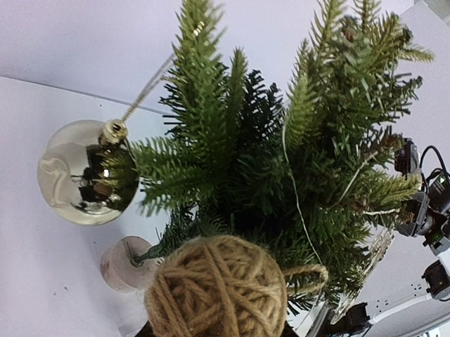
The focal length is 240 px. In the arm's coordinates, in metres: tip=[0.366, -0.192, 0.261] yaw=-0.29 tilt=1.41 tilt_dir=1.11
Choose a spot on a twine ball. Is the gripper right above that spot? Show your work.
Twine ball: at (221, 286)
Where the gripper would land: (70, 324)
Gap right in the image ≈ -0.027 m (measured in the arm's xy plane; from this camera angle, the point appears right of the landing spot)
Gap up in the image ≈ -0.015 m (measured in the arm's xy plane; from this camera angle, the point appears above the landing spot)
Image right, in the arm's axes = (cos(yaw), sin(yaw)) = (cos(-0.29), sin(-0.29)) = (0.958, -0.286)
Image up, in the arm's axes = (-sin(yaw), cos(yaw)) = (0.286, 0.958)
Move = gap right · image right + gap up · image up = -0.027 · (0.958, -0.286) + (-0.015) · (0.286, 0.958) = (-0.030, -0.007) m
Goal = tip + move = (0.366, -0.192) + (-0.030, -0.007) = (0.336, -0.199) m
Distance to move = √((-0.030)² + (-0.007)²) = 0.031 m
Lined up (within 0.02 m)? 0.031 ≥ 0.02, so no
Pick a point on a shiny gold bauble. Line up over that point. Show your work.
Shiny gold bauble: at (88, 178)
Where the gripper would land: (70, 324)
Gap right in the image ≈ -0.066 m (measured in the arm's xy plane; from this camera angle, the point appears right of the landing spot)
Gap up in the image ≈ 0.035 m
Image right, in the arm's axes = (cos(yaw), sin(yaw)) = (cos(-0.29), sin(-0.29)) = (0.958, -0.286)
Image up, in the arm's axes = (-sin(yaw), cos(yaw)) = (0.286, 0.958)
Move = gap right · image right + gap up · image up = -0.066 · (0.958, -0.286) + 0.035 · (0.286, 0.958) = (-0.053, 0.052) m
Goal = tip + move = (0.366, -0.192) + (-0.053, 0.052) = (0.313, -0.140) m
Distance to move = √((-0.053)² + 0.052²) = 0.074 m
Lined up before moving (within 0.02 m)? 0.074 ≥ 0.02, so no
